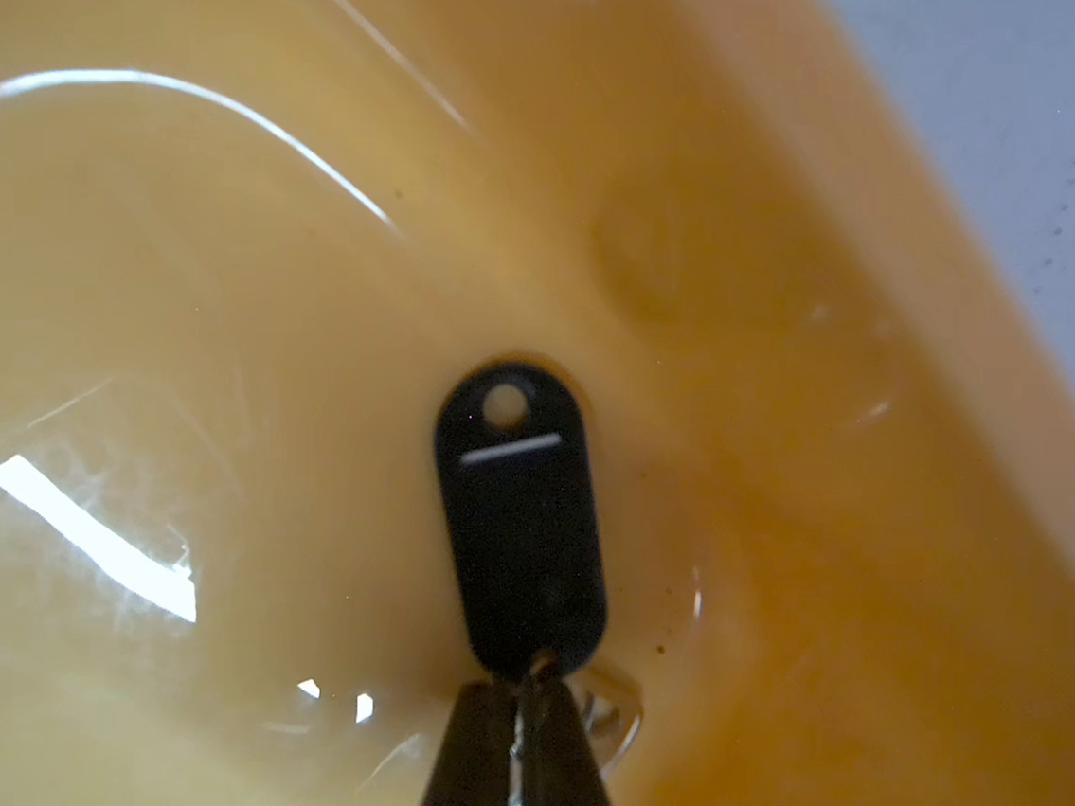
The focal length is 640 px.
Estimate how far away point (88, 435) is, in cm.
7.9
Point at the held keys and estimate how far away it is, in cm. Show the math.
Pixel: (523, 518)
Opposite edges: (498, 361), (540, 659)
Size in pixels = √((540 − 498)² + (659 − 361)²) = 301 px
True size ≈ 4.5 cm
Depth = focal length × true size ÷ size in pixels = 640 × 4.5 ÷ 301 = 9.6 cm
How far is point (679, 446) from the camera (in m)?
0.103
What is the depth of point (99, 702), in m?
0.088
